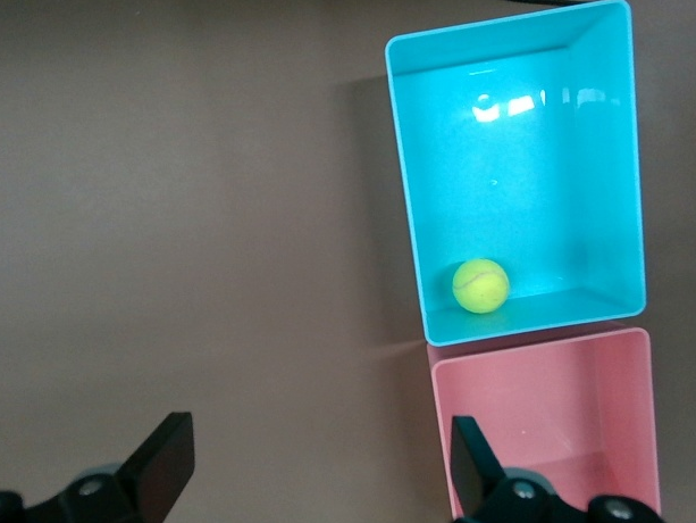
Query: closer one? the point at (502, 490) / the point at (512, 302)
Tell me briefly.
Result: The closer one is the point at (502, 490).
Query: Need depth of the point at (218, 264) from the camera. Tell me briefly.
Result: Roughly 56.9 cm.
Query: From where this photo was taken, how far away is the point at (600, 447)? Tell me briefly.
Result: I'd say 59.6 cm.
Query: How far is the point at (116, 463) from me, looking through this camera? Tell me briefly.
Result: I'd say 61.1 cm.
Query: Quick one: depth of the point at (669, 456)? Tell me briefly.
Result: Estimated at 59.4 cm.
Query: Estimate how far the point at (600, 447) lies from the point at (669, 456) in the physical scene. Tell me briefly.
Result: They're about 9.7 cm apart.
